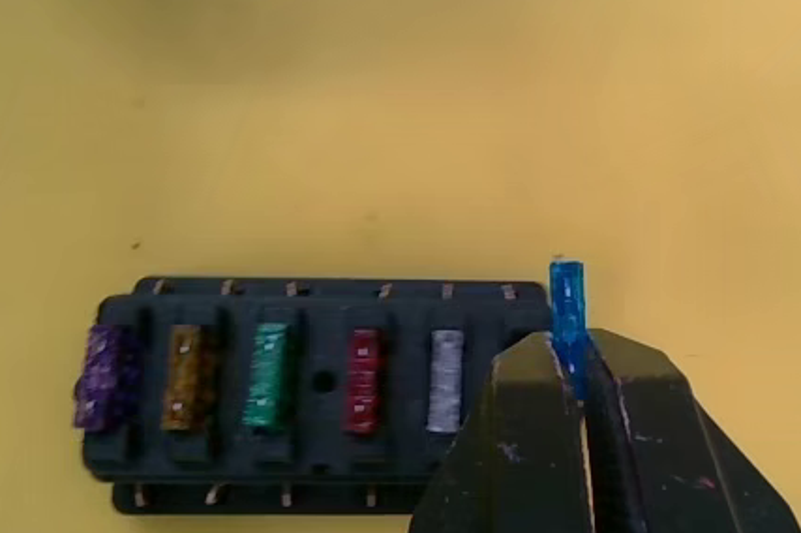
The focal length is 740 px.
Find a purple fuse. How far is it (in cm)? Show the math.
Location: (105, 389)
Edge pixels: (105, 429), (111, 325)
Size in pixels = √((111 − 105)² + (429 − 325)²) = 104 px
True size ≈ 2.0 cm
Distance from the camera = focal length × true size / size in pixels = 740 × 2.0 / 104 = 14.2 cm
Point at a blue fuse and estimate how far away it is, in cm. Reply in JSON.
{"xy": [569, 336], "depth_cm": 9.8}
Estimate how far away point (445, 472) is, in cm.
7.1
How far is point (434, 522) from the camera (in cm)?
6.6
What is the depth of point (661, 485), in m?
0.067
